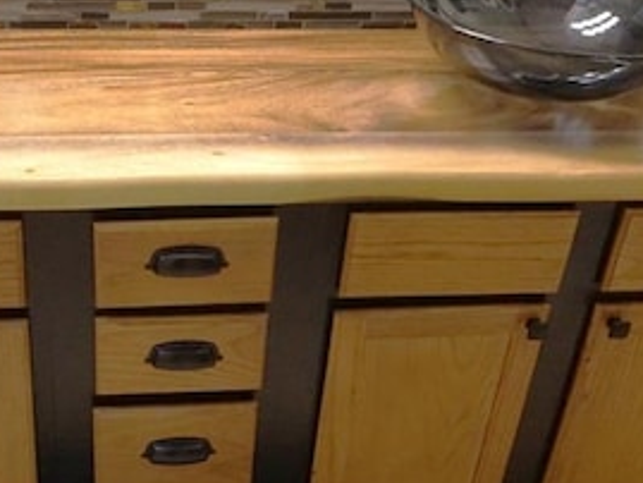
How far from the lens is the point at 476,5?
5.66 ft

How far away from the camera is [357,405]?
59.5 inches

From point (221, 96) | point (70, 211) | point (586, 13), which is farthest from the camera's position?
point (586, 13)

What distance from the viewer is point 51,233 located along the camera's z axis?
126 cm

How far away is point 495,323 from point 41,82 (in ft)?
2.42

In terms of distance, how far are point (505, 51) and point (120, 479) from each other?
0.82 metres

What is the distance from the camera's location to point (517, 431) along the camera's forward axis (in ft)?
5.30

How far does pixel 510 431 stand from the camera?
5.27 ft

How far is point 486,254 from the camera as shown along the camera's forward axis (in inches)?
55.7

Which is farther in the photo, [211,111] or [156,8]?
[156,8]

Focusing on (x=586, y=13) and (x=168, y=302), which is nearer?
(x=168, y=302)

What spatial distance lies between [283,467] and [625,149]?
661 mm

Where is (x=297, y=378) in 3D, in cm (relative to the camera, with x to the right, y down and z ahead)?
(-4, 20, 148)

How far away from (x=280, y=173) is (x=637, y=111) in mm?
584

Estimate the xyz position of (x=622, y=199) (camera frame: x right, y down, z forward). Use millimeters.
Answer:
(381, -53, 1401)

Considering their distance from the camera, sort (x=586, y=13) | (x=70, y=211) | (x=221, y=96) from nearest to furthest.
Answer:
(x=70, y=211), (x=221, y=96), (x=586, y=13)

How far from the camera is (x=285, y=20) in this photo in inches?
69.5

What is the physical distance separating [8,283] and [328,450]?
0.56 metres

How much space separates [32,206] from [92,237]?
10 centimetres

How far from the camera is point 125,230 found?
1.28 meters

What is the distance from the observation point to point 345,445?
1.55 meters

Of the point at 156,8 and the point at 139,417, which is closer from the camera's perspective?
the point at 139,417

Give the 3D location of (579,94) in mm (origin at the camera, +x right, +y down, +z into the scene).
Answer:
(350, -203, 1501)
